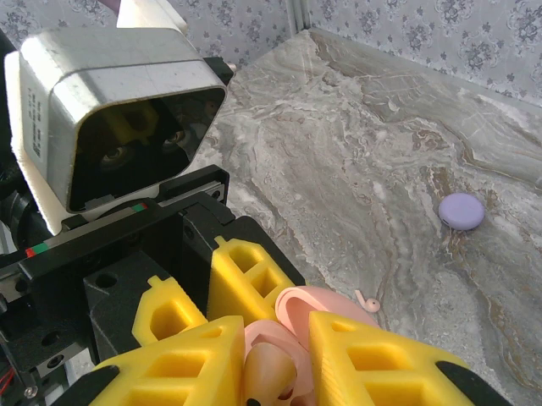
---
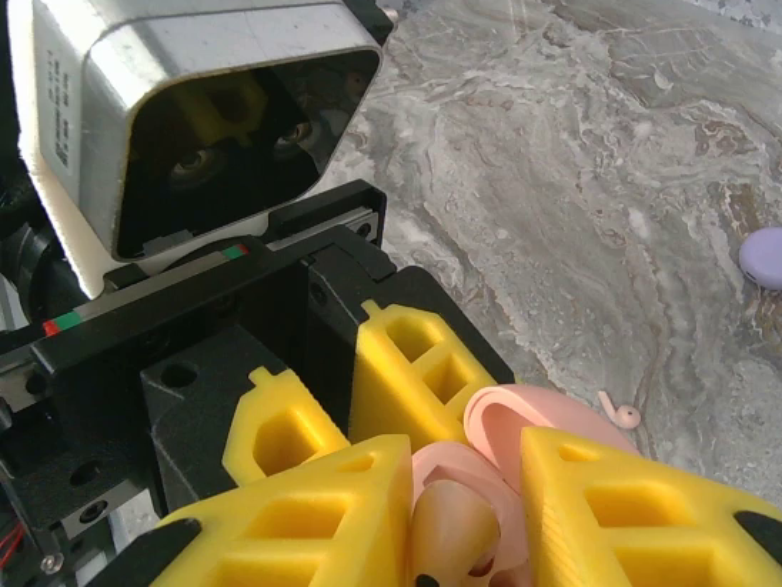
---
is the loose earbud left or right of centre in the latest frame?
Right
